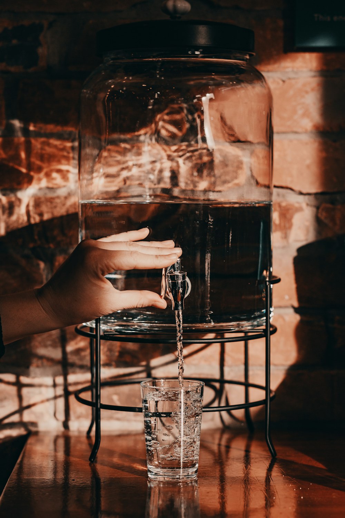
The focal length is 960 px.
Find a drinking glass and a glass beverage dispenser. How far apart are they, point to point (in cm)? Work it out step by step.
Drinking glass: pixel (172, 428), depth ≈ 105.9 cm
Glass beverage dispenser: pixel (182, 165), depth ≈ 118.3 cm
Offset across the image ≈ 30.2 cm
Depth offset = 118.3 - 105.9 = 12.4 cm
Distance = √(offset across the image² + depth offset²) = √(30.2² + 12.4²) = 32.6 cm
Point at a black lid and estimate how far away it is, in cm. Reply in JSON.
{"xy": [176, 35], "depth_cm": 110.0}
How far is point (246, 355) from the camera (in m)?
1.313
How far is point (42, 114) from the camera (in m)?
1.288
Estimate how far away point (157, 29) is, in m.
1.101
